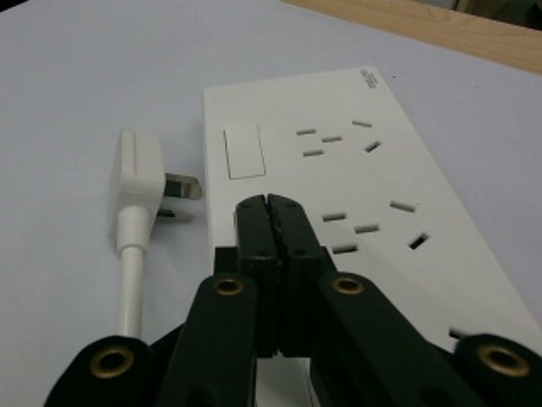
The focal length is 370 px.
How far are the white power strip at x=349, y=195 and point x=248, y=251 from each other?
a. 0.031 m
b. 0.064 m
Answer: b.
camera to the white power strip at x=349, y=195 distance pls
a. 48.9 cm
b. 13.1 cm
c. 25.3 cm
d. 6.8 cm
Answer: b.
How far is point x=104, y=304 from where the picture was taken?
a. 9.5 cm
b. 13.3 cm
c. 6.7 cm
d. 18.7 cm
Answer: b.
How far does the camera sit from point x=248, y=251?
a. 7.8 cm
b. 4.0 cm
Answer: a.
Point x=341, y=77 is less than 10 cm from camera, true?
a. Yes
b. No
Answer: b.
